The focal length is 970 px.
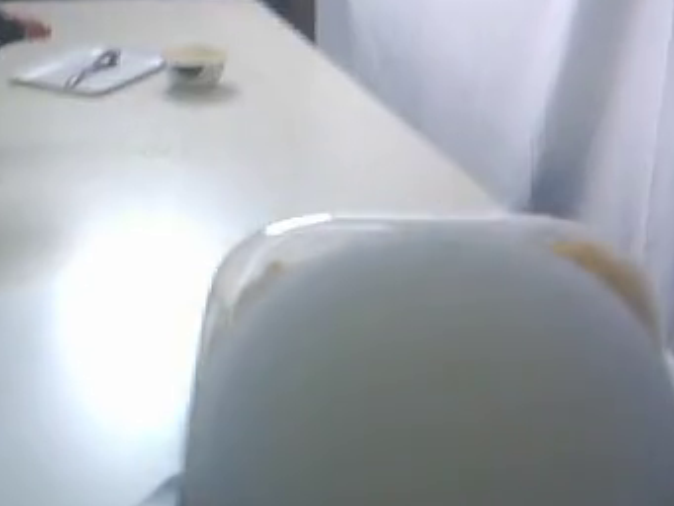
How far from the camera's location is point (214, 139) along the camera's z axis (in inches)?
63.68

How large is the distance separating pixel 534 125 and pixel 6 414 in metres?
0.857

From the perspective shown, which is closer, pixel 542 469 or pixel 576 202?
pixel 542 469

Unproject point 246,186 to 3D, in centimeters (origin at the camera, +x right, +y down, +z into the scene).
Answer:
(-13.0, -9.5, 143.3)

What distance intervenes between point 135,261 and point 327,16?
4.326 feet

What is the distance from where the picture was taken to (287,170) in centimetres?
149.2

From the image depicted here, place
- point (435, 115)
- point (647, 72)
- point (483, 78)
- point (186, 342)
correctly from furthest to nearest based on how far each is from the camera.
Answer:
point (435, 115) > point (483, 78) > point (647, 72) > point (186, 342)

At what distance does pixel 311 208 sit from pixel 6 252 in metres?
0.390

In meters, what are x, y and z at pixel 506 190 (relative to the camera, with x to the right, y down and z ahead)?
(0.273, -0.100, 1.551)

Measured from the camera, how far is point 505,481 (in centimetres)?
7.3

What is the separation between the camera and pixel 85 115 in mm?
1713

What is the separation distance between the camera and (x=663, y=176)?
1149 millimetres

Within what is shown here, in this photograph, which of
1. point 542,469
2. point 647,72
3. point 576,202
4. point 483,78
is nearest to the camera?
point 542,469

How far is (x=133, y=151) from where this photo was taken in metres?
1.556

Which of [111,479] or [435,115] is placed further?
[435,115]

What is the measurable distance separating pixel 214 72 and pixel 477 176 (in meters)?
0.579

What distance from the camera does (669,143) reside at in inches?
44.70

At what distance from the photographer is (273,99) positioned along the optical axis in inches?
71.33

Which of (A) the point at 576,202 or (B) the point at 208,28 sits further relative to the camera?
(B) the point at 208,28

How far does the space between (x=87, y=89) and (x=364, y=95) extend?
0.503 metres

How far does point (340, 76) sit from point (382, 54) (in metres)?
0.118

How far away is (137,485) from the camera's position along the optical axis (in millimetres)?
820

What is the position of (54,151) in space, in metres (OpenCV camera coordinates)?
(-0.430, -0.155, 1.552)
